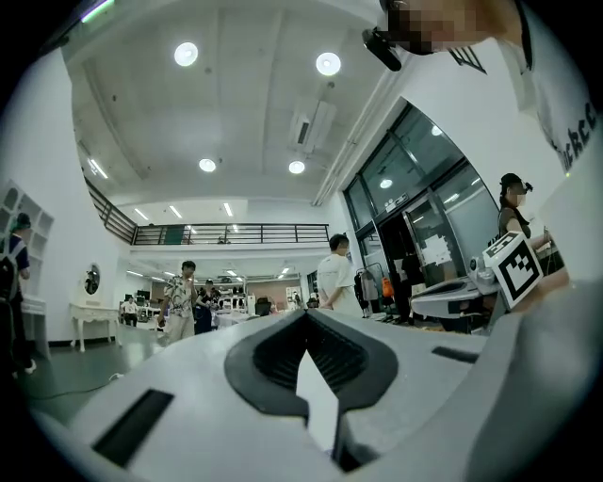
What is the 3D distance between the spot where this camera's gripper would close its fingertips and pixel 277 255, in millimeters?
4422

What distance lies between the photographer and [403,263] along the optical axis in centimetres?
290.2

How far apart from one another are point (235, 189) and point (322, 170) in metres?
3.191

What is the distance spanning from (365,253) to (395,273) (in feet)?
4.086

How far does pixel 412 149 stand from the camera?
250.3cm

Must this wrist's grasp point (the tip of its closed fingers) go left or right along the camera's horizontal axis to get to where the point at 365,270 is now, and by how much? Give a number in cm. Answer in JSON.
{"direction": "right", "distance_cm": 173.1}

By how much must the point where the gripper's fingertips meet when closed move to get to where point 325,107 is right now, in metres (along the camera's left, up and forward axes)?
(-0.574, 3.345, 2.680)

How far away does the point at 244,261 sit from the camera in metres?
4.375

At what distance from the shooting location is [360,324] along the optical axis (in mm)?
75

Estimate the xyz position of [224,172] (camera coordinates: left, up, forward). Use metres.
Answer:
(2.766, 2.366, 4.449)

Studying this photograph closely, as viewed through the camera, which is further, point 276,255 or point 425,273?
point 276,255

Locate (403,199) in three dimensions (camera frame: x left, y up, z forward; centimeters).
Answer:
(-231.9, 91.1, 279.2)

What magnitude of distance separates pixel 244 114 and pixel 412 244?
5.187m

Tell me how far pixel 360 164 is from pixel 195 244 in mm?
5678

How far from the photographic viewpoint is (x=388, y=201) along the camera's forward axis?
326.2 cm

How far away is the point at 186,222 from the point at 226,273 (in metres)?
2.347

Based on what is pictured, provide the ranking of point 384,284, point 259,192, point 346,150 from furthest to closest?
point 259,192 → point 346,150 → point 384,284

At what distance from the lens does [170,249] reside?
3520 millimetres

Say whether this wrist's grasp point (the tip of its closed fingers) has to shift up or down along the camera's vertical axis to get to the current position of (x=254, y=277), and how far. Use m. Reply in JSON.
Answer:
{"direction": "down", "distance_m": 1.541}

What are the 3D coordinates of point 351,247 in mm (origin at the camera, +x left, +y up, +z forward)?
(-1544, -259, 4284)

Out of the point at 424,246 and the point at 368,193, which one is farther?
the point at 368,193

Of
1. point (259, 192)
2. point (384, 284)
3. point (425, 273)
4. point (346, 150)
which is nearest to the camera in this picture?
point (425, 273)

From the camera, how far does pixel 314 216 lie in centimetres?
541.9

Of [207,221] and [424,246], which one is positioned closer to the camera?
[424,246]

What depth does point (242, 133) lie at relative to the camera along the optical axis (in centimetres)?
328.6

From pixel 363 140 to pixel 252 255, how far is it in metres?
4.696

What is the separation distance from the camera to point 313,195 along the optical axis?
5518 millimetres
